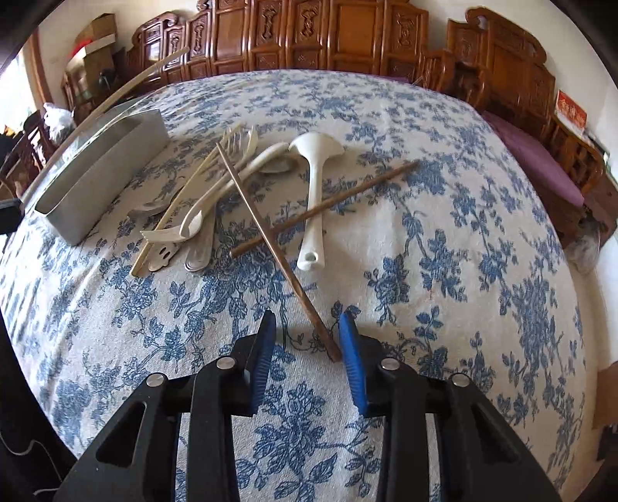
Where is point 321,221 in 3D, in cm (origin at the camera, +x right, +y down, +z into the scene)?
(1.0, -2.8, 17.2)

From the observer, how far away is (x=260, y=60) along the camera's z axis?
0.941 metres

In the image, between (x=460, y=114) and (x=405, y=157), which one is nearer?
(x=405, y=157)

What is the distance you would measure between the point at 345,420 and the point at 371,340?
48 mm

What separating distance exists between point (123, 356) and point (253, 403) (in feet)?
0.377

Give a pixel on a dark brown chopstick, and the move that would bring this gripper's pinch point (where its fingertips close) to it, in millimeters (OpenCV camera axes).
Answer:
(278,254), offset (-20, -40, 24)

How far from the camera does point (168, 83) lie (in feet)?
3.593

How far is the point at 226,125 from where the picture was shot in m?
0.279

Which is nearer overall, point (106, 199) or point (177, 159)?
point (106, 199)

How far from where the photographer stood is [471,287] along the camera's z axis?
139 mm

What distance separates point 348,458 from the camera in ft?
0.286

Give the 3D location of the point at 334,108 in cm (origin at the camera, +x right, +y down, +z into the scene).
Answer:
(4.0, -23.0, 30.4)

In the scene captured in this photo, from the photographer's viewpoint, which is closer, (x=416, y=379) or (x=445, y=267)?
(x=416, y=379)

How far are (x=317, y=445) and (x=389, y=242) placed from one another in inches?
5.36

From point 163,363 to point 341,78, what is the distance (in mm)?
598

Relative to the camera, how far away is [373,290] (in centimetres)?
14.1

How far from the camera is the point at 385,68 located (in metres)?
0.833

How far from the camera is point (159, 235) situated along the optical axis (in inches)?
6.12
